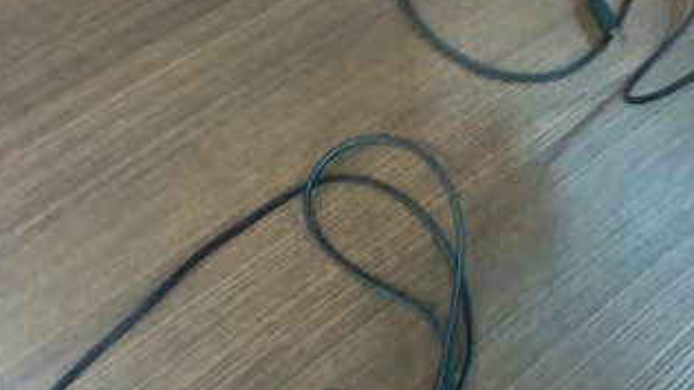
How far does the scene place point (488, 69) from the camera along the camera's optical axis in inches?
14.84

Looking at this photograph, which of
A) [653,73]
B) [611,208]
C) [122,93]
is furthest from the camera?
[653,73]

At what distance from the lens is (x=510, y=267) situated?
13.84 inches

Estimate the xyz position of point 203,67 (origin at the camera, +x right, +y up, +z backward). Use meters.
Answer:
(-0.069, 0.062, -0.354)

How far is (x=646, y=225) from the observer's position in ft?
1.209

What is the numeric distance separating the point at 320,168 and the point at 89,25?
13.0 cm

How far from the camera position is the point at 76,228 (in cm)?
32.7

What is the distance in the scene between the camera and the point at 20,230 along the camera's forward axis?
32.3cm

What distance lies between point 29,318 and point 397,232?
16.5 centimetres

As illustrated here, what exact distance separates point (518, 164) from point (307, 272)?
123mm

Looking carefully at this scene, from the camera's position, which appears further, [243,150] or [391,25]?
[391,25]

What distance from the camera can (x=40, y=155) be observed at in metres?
0.333

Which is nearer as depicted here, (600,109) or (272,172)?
(272,172)

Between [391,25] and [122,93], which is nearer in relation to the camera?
[122,93]

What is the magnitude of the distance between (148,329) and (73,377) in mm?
35

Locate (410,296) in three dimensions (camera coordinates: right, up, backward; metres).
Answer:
(0.031, -0.048, -0.341)

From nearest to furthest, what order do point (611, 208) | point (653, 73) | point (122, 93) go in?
point (122, 93), point (611, 208), point (653, 73)

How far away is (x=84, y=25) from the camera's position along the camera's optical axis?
0.351 m

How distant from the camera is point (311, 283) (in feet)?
1.101

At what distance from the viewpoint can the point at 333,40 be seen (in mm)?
368

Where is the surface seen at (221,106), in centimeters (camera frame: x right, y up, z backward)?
(-6.0, 4.3, -35.0)

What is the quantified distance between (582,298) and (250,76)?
20.0cm
